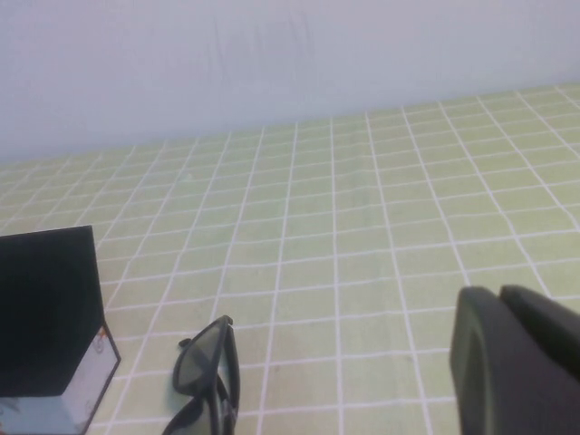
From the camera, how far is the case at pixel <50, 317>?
Its depth is about 38.3 centimetres.
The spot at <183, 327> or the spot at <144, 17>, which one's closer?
The spot at <183, 327>.
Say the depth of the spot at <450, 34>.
The spot at <450, 34> sits about 68.4 centimetres away.
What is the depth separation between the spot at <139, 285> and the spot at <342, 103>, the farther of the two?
Roughly 27.8 centimetres.
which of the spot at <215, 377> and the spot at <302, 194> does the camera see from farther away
That would be the spot at <302, 194>.
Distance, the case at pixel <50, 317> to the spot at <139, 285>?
I get 8.6 centimetres.
